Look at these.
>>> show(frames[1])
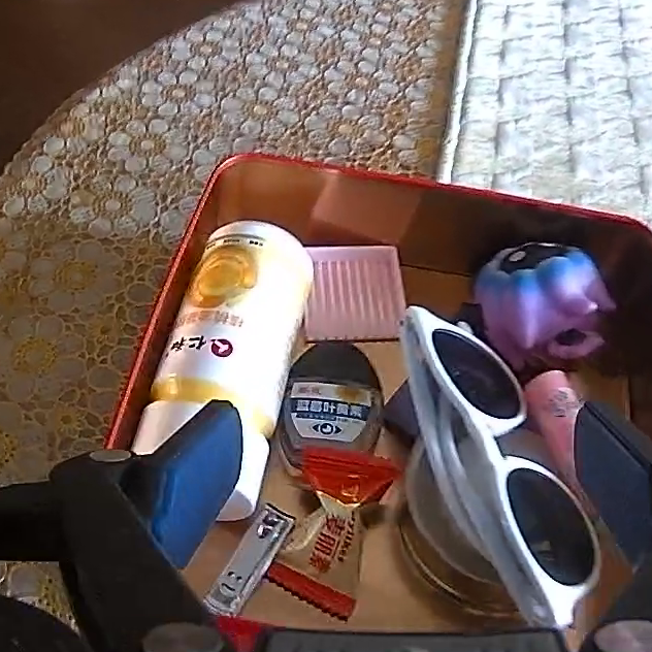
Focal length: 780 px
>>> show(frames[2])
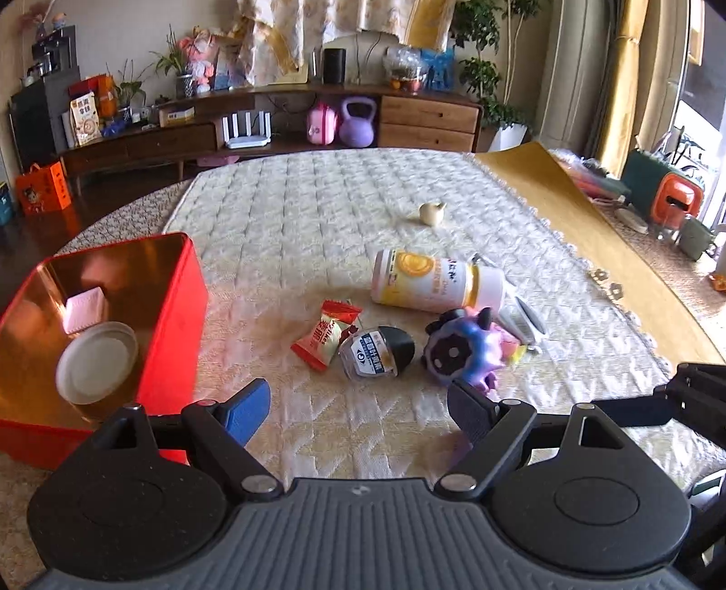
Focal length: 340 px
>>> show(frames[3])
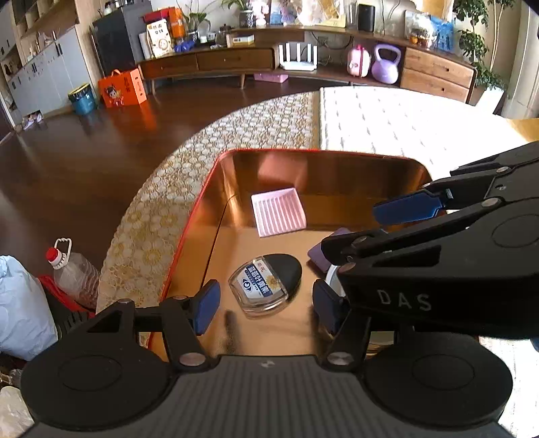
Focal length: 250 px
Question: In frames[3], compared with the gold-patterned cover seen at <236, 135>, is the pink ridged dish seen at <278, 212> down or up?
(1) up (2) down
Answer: 2

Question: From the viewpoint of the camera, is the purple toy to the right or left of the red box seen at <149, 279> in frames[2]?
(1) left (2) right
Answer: 2

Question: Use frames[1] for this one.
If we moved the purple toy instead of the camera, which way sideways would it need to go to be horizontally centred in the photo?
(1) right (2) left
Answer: 2

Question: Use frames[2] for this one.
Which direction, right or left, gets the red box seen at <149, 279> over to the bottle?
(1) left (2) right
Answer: 2

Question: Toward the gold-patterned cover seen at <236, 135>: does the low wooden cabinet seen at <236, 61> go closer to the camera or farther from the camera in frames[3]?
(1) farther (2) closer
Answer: 2

